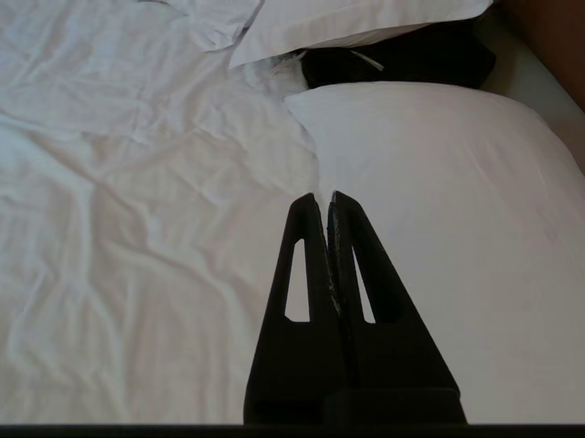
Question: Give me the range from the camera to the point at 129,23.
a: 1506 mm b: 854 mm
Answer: b

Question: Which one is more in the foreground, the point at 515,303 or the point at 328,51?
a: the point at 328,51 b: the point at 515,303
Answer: b

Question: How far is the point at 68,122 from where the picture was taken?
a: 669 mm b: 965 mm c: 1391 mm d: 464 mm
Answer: a

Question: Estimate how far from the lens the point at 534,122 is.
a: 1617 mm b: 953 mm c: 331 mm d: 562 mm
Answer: d

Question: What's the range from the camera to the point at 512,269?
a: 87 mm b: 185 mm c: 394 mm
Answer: c

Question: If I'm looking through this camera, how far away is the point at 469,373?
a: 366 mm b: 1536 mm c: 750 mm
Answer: a

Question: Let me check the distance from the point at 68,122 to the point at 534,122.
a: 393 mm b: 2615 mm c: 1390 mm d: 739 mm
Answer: d

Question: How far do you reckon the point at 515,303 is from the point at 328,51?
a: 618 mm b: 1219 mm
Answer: a

